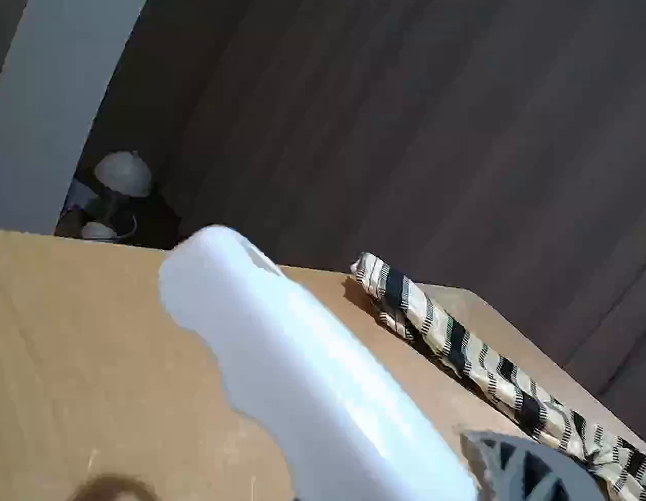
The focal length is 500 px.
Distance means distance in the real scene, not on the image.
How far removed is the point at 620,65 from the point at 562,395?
2.964 feet

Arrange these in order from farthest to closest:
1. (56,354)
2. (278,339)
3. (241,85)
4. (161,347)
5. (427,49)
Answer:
1. (241,85)
2. (427,49)
3. (161,347)
4. (56,354)
5. (278,339)

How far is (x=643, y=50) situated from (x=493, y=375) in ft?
3.236

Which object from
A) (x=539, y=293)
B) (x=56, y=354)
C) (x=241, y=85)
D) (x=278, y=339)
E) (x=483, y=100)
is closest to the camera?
(x=278, y=339)

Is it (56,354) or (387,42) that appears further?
(387,42)

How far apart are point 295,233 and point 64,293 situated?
1.354 meters

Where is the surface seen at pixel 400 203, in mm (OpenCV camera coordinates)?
(194, -130, 1315)

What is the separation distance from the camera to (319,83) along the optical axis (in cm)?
159.1

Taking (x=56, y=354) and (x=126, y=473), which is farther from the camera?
(x=56, y=354)

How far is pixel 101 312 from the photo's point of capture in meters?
0.210

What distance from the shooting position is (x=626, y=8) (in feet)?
3.199

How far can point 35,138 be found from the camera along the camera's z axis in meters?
1.039

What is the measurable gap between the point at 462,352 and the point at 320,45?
4.849 feet

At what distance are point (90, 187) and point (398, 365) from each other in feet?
5.601

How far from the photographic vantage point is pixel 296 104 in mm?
1647

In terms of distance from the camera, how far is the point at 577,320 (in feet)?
3.173

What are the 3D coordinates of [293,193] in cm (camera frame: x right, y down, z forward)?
(-9.7, -17.7, 158.8)

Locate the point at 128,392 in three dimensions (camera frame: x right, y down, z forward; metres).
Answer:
(-0.069, 0.048, 0.179)

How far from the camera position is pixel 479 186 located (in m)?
1.164

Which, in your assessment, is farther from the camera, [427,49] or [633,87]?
[427,49]

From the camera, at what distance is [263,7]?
6.044 feet

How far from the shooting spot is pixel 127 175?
1.584 meters

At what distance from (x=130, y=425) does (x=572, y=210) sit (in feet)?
3.407
